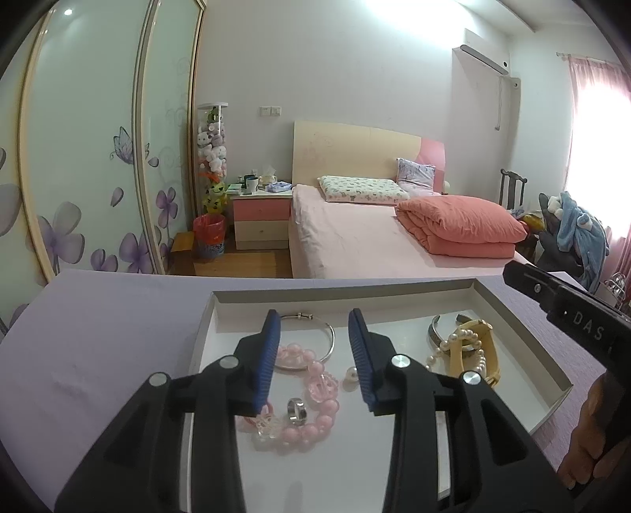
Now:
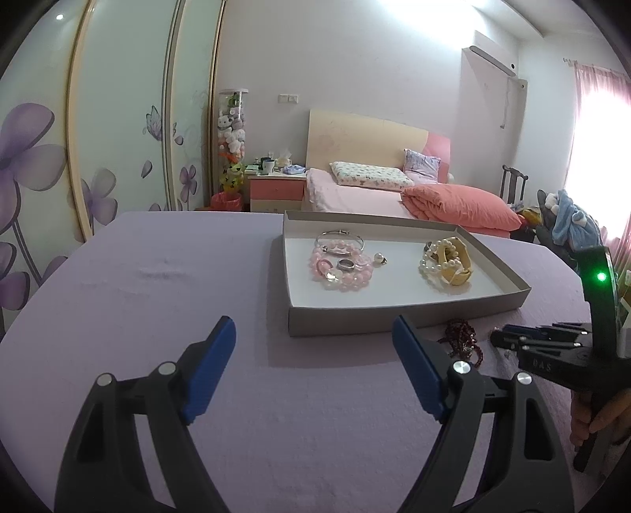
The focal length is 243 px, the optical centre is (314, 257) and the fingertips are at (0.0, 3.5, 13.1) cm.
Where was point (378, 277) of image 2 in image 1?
[349, 410]
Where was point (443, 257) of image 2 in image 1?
[459, 356]
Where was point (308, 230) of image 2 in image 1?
[250, 317]
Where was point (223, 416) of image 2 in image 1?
out of view
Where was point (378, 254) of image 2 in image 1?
[352, 369]
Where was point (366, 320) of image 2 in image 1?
out of view
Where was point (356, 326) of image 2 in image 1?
out of view
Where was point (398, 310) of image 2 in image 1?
out of view
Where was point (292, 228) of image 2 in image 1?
[225, 315]
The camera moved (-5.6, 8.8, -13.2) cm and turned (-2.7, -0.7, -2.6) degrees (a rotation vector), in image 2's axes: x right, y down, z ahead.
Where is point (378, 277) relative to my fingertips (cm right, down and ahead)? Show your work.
Match in image 1: (349, 410)
Lens distortion: too large to triangulate
Depth ≈ 29.2 cm
Right of the camera ≈ 7.9 cm
Down from the camera ≈ 2.5 cm
Offset = (right, down, depth) − fingertips = (7.9, 2.5, 29.2) − (0.0, 3.5, 13.1) = (7.9, -1.0, 16.1) cm
Between the fingers? no
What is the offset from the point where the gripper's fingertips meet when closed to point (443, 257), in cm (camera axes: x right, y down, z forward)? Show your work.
Match in image 1: (459, 356)
Lens distortion: too large to triangulate
Depth ≈ 30.4 cm
Right of the camera ≈ 17.9 cm
Down from the camera ≈ 0.0 cm
Offset = (right, down, depth) − fingertips = (17.9, 0.0, 30.4) − (0.0, 3.5, 13.1) = (17.9, -3.5, 17.3) cm
Between the fingers? no
